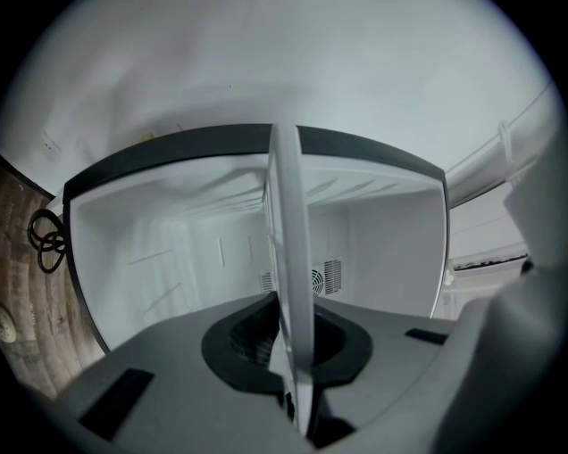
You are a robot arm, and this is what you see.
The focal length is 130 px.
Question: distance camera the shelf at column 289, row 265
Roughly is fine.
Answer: about 2 inches

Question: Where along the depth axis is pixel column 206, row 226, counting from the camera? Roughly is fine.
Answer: about 10 inches

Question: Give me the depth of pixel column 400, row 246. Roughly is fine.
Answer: about 8 inches

